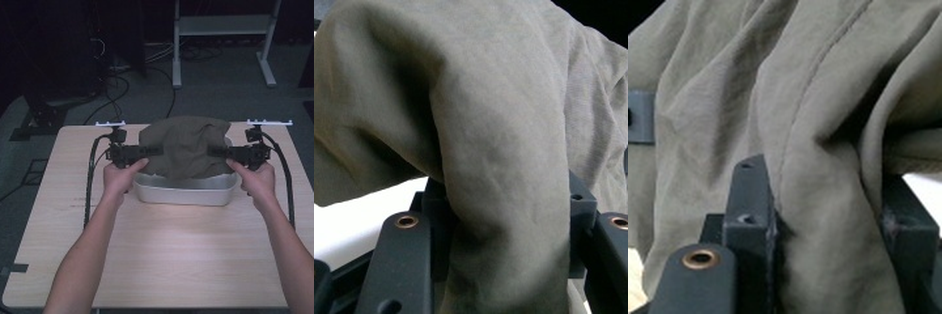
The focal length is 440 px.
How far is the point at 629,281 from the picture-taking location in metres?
0.411

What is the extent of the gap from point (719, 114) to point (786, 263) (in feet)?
0.219

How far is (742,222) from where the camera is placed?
0.074 metres

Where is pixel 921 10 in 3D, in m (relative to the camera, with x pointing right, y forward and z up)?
(0.026, 0.085, 0.028)

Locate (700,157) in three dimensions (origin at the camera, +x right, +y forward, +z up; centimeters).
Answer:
(-2.8, 14.1, 0.0)

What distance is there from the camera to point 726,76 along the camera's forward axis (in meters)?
0.131

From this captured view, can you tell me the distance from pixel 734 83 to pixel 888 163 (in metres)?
0.058

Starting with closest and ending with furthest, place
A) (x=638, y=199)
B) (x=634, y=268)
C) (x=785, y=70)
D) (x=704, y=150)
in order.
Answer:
1. (x=785, y=70)
2. (x=704, y=150)
3. (x=638, y=199)
4. (x=634, y=268)

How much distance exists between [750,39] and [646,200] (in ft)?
0.362

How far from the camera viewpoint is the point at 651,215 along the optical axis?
0.669 ft

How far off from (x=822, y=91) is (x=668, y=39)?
12.6 cm

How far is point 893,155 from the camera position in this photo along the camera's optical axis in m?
0.091

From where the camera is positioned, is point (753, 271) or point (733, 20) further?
point (733, 20)

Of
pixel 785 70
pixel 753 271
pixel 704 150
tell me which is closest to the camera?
pixel 753 271

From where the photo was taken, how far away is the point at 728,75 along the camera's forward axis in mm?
130

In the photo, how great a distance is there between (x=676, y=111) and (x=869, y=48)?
0.083 metres

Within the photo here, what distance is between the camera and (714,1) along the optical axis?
166 mm

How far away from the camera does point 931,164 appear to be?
3.73 inches

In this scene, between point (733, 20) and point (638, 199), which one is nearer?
point (733, 20)

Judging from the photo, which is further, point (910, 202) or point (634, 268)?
point (634, 268)

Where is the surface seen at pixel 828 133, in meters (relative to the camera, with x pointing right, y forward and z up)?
(0.008, 0.083, 0.005)

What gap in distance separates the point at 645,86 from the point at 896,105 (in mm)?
151

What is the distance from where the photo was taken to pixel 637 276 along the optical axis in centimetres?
40.7
